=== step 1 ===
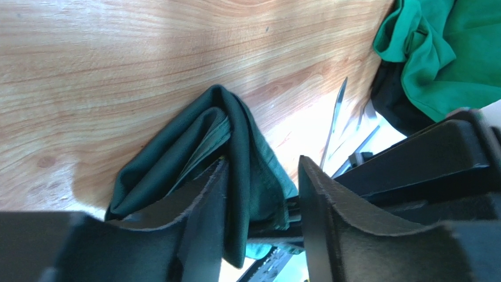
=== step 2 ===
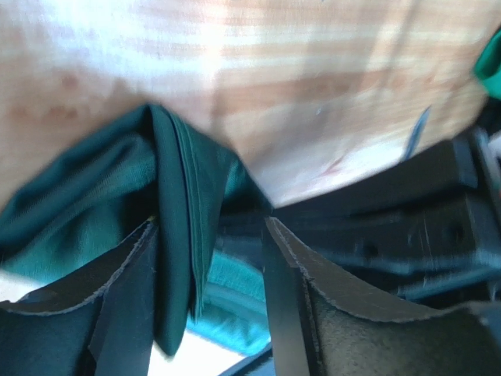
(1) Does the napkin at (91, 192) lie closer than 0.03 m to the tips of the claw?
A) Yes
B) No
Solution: B)
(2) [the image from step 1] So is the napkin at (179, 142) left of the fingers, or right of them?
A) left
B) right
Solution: A)
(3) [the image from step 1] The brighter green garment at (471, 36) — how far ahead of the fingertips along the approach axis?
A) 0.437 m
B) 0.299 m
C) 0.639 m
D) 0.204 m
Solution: B)
